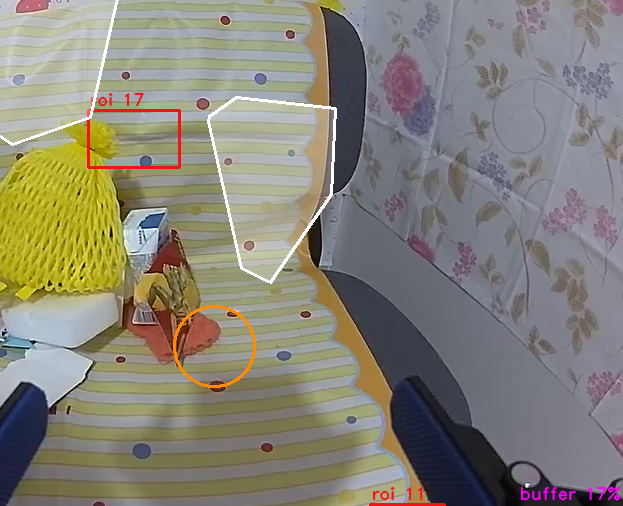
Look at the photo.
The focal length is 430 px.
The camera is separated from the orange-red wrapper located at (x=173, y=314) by 14.0 inches.
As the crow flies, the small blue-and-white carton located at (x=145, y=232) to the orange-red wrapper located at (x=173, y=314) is 3.1 inches.
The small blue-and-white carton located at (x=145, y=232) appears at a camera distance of 14.3 inches.
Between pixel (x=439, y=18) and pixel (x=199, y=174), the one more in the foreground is pixel (x=199, y=174).
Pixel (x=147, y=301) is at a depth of 12.5 inches.
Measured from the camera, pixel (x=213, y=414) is 13.2 inches away.
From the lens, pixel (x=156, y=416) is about 12.6 inches away.
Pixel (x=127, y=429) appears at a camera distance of 11.8 inches.
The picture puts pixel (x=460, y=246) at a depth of 26.3 inches.
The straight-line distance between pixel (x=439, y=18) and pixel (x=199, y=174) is 18.3 inches.
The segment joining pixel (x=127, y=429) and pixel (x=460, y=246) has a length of 22.0 inches.
